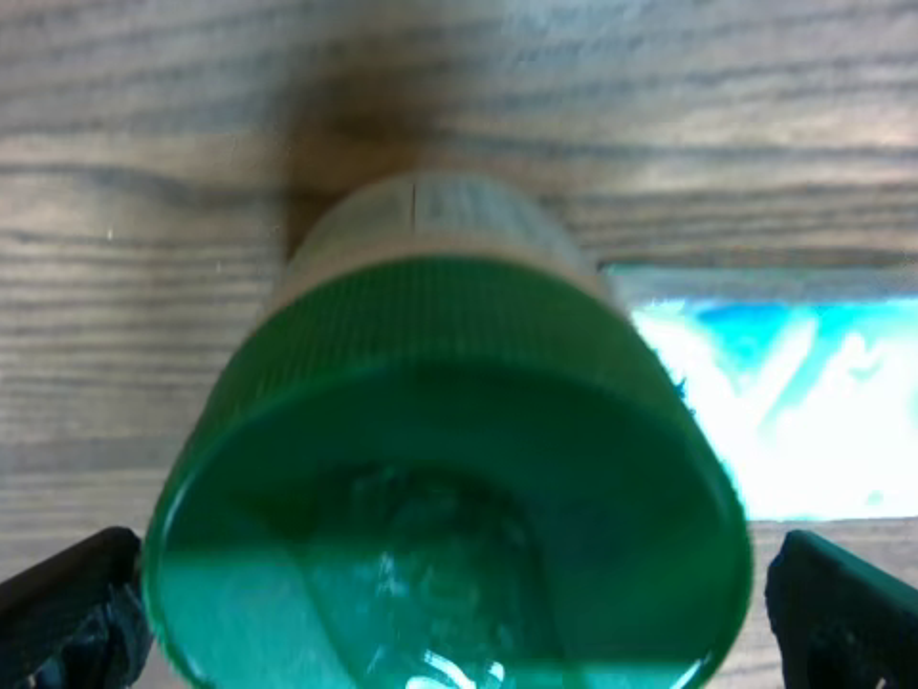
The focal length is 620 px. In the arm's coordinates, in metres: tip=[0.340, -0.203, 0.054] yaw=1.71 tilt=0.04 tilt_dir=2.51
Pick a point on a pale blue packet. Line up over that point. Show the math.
Pale blue packet: at (829, 362)
Going straight down, the gripper lands at: (431, 381)
Error right in the picture ≈ 0.076 m
Error up in the picture ≈ 0.019 m
Picture right, in the arm's axes = (cos(yaw), sin(yaw)) = (cos(1.71), sin(1.71)) = (-0.139, 0.990)
Picture up, in the arm's axes = (-sin(yaw), cos(yaw)) = (-0.990, -0.139)
Move = error right * picture right + error up * picture up = 0.076 * (-0.139, 0.990) + 0.019 * (-0.990, -0.139) = (-0.029, 0.073) m
Target = tip + move = (0.340, -0.203) + (-0.029, 0.073) = (0.311, -0.130) m
Length of the move = sqrt((-0.029)^2 + 0.073^2) = 0.079 m
Lined up to begin with (within 0.02 m)? 0.079 >= 0.02, so no
